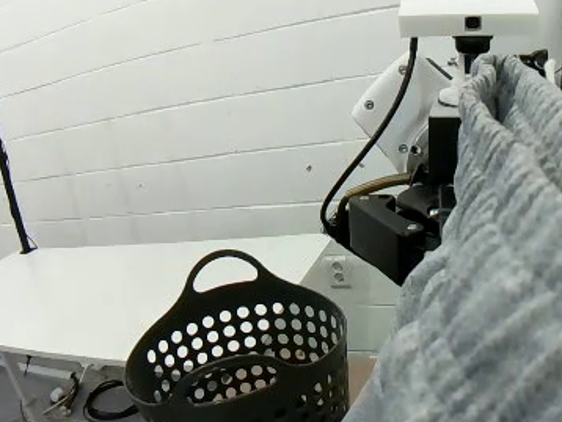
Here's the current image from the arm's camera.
the spot at pixel (229, 129) compared to the bunched grey training pants at (559, 333), nearer: The bunched grey training pants at (559, 333).
extra depth of the spot at pixel (57, 408) over the spot at pixel (27, 47): 0.3 m.
camera proximity the spot at pixel (291, 228) vs the spot at pixel (0, 388): The spot at pixel (291, 228).
the spot at pixel (264, 217) range from camera: 1.9 m.
the spot at pixel (229, 129) to the bunched grey training pants at (559, 333) dist: 1.8 m.
